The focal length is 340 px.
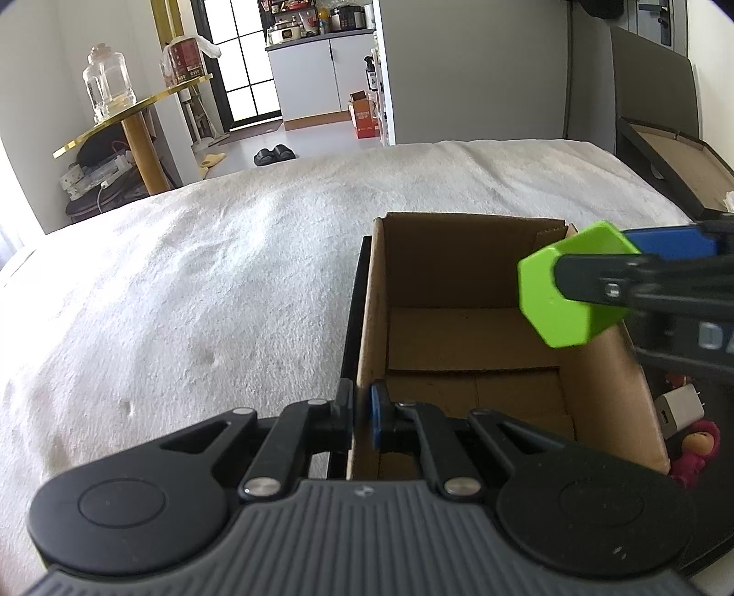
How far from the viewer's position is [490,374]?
21.5 cm

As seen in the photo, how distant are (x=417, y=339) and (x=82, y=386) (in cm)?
35.4

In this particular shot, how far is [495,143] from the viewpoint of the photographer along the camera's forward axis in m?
0.567

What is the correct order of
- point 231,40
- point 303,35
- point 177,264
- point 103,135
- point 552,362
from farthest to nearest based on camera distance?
point 231,40 > point 303,35 > point 103,135 > point 177,264 > point 552,362

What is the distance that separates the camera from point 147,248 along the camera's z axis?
1.538 feet

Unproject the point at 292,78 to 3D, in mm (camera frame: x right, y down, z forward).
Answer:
(-499, -1661, 2070)

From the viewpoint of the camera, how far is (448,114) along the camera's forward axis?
1296 millimetres

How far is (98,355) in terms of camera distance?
305 millimetres

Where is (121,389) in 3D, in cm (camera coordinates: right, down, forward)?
(-23.4, 8.4, 26.6)

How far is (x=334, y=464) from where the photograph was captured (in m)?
0.185

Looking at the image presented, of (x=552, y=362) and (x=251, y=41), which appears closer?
(x=552, y=362)

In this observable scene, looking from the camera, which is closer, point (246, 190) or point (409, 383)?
point (409, 383)

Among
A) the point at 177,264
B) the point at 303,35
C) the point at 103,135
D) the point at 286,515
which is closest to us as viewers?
the point at 286,515

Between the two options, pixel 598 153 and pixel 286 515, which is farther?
pixel 598 153

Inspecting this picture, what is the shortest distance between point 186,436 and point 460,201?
1.444 feet

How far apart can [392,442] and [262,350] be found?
0.207 m

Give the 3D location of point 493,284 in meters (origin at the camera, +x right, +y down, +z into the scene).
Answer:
(0.099, -0.015, 0.238)

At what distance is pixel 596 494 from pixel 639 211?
518mm

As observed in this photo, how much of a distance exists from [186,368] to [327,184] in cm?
37.2

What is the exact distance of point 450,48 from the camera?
1078 millimetres

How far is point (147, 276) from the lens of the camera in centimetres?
40.6

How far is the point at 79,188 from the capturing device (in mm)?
1018

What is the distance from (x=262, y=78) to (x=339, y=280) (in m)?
2.945
